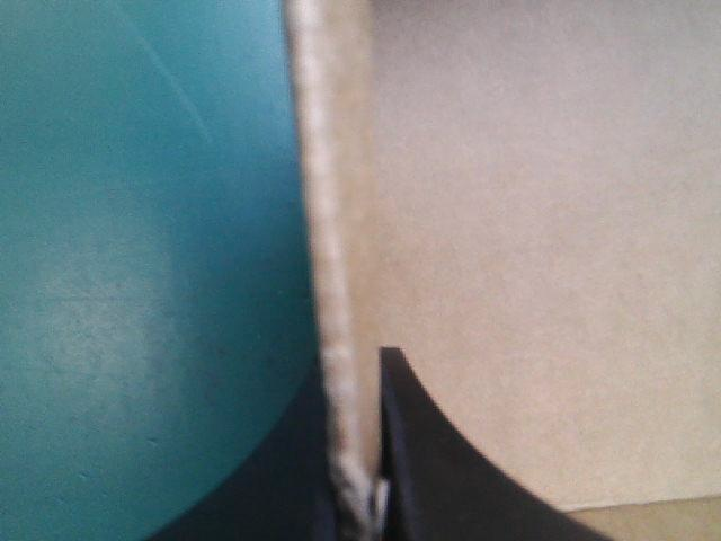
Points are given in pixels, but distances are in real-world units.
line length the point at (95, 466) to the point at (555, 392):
17 cm
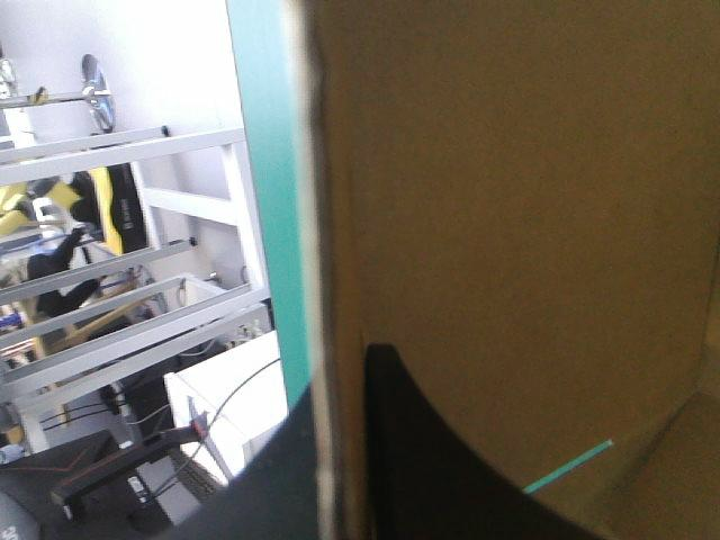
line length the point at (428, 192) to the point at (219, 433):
141 cm
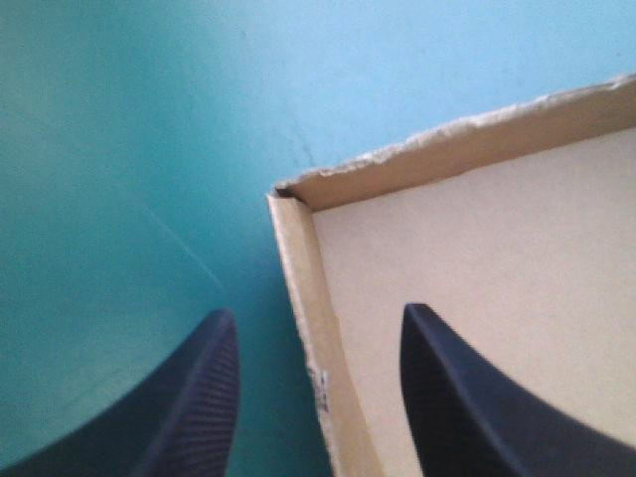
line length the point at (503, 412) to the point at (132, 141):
25 cm
